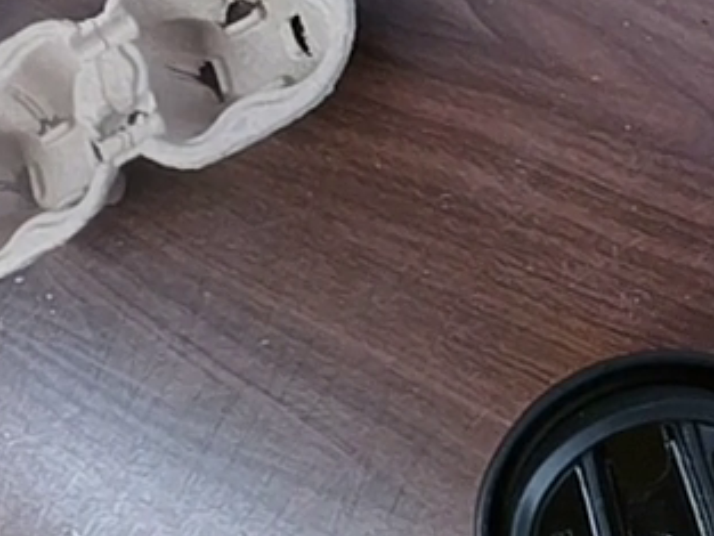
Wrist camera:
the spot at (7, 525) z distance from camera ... 0.348 m.
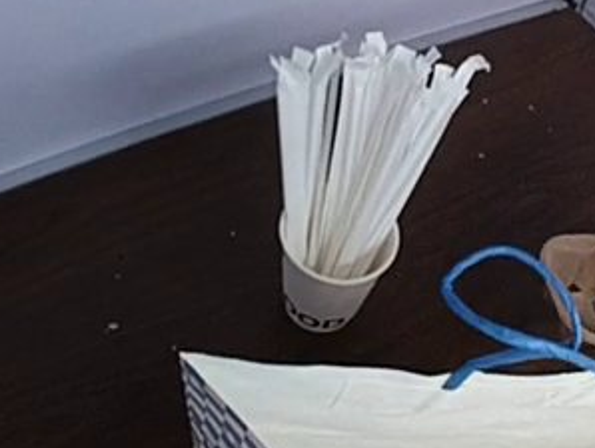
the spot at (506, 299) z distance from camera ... 0.598 m.
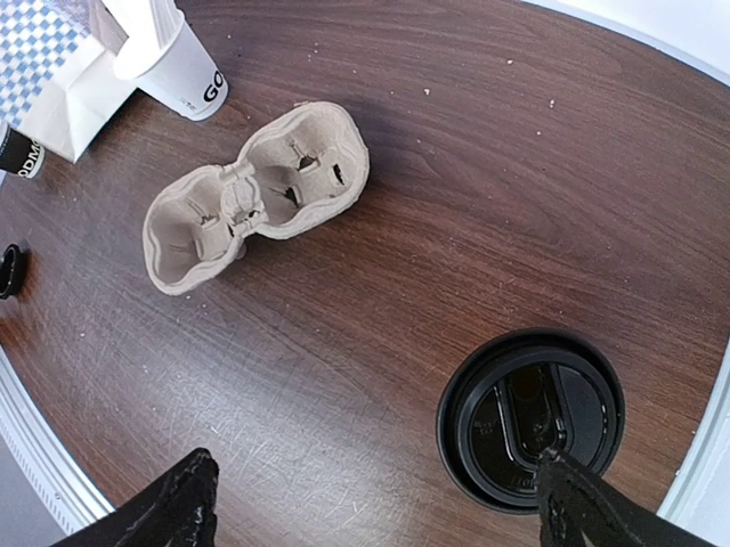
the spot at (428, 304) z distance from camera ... 0.285 m.
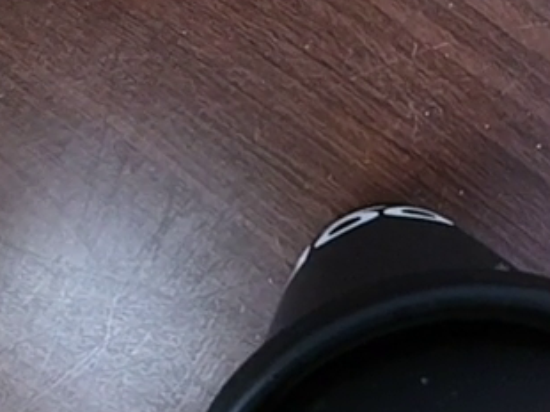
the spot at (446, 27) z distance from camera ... 0.177 m.
